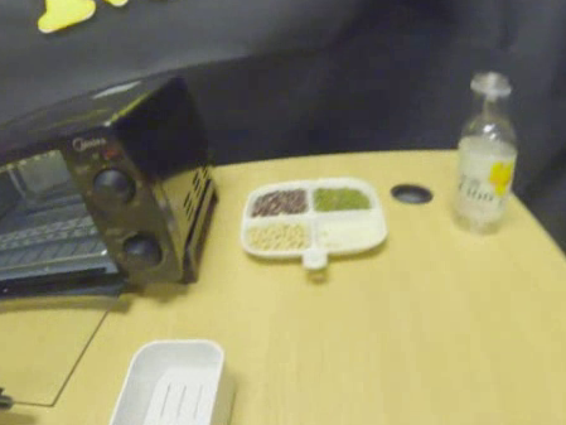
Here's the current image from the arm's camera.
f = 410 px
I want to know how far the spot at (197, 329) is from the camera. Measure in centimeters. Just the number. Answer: 34.5
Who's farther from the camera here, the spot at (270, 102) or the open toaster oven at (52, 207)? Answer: spot at (270, 102)
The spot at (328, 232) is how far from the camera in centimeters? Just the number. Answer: 42.8
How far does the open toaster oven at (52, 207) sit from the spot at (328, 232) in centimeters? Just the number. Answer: 40.3
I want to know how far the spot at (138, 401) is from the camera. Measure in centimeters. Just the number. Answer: 23.9
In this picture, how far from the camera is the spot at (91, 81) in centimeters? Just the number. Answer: 65.7
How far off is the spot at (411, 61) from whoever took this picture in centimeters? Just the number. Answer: 65.5
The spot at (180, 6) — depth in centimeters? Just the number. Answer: 60.6
